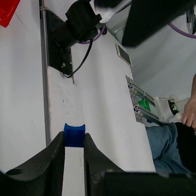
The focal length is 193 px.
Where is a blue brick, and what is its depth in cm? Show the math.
Location: (74, 135)
Edges: (64, 135), (84, 136)
Size in pixels = sqrt((84 - 64)^2 + (136 - 135)^2) = 20 px
Real size: about 1.5 cm
Distance from the camera = focal length * real size / size in pixels = 193 * 1.5 / 20 = 14.5 cm
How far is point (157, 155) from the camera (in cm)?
107.0
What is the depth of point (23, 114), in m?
0.370
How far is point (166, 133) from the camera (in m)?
1.064
